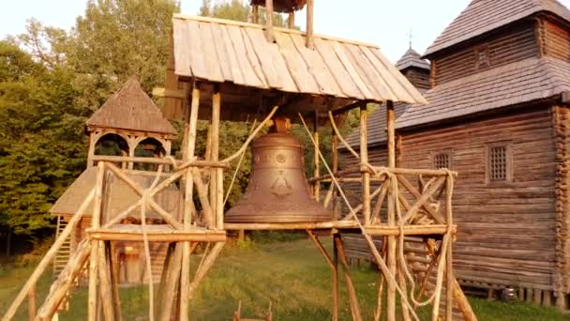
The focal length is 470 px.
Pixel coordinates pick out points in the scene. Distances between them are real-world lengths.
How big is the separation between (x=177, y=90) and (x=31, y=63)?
104 feet

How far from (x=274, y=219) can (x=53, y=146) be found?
89.3 feet

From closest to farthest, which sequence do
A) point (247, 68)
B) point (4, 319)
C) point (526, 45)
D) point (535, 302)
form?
1. point (4, 319)
2. point (247, 68)
3. point (535, 302)
4. point (526, 45)

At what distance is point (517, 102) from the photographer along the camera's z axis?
1491cm

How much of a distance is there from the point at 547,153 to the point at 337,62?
9.80 meters

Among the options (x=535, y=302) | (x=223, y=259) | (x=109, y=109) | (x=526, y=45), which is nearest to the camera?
(x=535, y=302)

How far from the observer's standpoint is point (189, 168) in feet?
20.6

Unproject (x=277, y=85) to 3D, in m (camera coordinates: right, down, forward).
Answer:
(-0.11, -1.07, 6.74)

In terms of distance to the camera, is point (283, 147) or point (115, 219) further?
point (283, 147)

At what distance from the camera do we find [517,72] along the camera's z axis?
648 inches

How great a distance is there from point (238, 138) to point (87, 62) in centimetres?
1088

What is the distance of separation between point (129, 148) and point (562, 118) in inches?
641

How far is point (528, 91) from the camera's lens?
1513cm

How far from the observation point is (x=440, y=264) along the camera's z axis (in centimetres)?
735

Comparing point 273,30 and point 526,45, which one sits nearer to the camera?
point 273,30

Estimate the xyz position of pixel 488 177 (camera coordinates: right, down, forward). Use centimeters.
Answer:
(702, 60, 1612)

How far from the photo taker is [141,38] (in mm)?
31594

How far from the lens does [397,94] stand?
7.51 m

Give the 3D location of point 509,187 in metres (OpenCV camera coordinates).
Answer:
(7.39, 0.88, 15.41)

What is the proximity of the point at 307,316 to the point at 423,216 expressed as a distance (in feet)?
18.0

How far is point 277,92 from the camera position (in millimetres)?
8266

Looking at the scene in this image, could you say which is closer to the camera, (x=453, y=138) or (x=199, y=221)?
(x=199, y=221)

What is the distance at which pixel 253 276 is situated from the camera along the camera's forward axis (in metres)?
20.5
